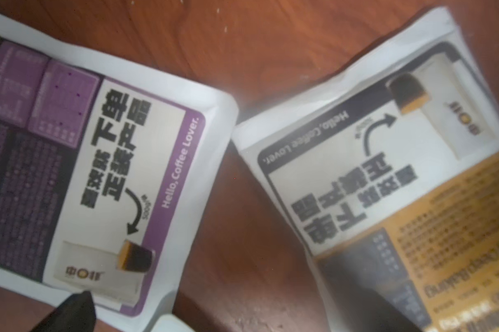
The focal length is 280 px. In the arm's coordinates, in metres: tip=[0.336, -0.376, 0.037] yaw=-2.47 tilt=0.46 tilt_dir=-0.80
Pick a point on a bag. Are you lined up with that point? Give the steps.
Bag: at (385, 161)
Spot straight below the gripper: (227, 271)
Error right in the image ≈ 0.060 m
Error up in the image ≈ 0.044 m
Image right, in the arm's axes = (cos(yaw), sin(yaw)) = (cos(-2.47), sin(-2.47)) = (-0.783, -0.622)
Image up, in the arm's axes = (-sin(yaw), cos(yaw)) = (0.622, -0.783)
Move = error right × image right + error up × image up = 0.060 × (-0.783, -0.622) + 0.044 × (0.622, -0.783) = (-0.020, -0.072) m
Target = tip + move = (0.336, -0.376) + (-0.020, -0.072) = (0.316, -0.448) m
Length of the move = √((-0.020)² + (-0.072)²) = 0.075 m
Lined up (within 0.02 m)? 0.075 ≥ 0.02, so no
